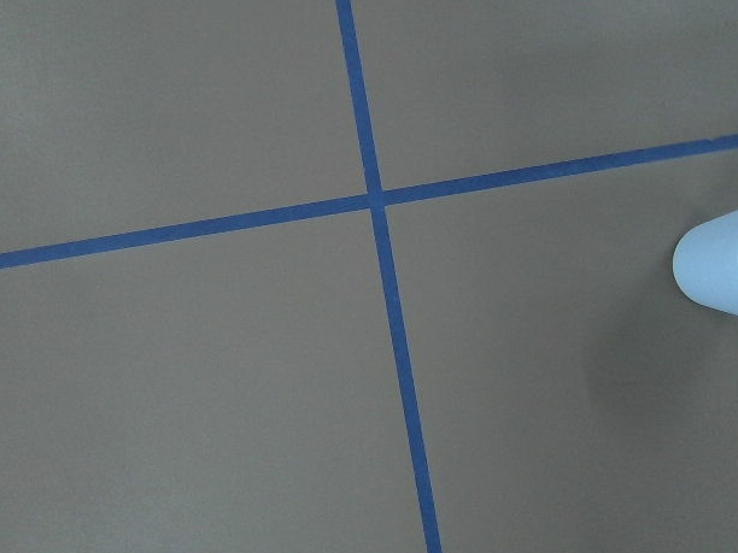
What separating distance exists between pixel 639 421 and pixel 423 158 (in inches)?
9.34

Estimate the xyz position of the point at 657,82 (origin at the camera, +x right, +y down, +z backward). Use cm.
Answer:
(19.9, -13.4, -38.6)

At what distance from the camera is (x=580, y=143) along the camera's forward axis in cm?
38.5

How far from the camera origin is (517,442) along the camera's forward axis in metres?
0.390

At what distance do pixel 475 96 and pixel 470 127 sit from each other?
2.1 centimetres

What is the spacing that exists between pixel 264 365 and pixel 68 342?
134 mm

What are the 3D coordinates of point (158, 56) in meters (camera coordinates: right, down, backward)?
(-0.141, -0.148, -0.374)

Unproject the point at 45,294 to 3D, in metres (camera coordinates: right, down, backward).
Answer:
(-0.219, 0.012, -0.377)

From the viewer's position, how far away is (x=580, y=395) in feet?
1.281

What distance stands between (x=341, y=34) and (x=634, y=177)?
0.733 ft

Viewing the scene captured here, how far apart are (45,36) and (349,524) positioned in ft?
1.281

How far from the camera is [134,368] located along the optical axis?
0.380 m

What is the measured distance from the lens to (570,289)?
1.272ft

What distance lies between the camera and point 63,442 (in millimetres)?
380

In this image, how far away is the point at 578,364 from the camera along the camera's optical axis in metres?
0.390

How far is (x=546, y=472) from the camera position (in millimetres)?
391

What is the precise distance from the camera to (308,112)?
1.241 feet

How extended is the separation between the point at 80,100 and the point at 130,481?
26.1 cm
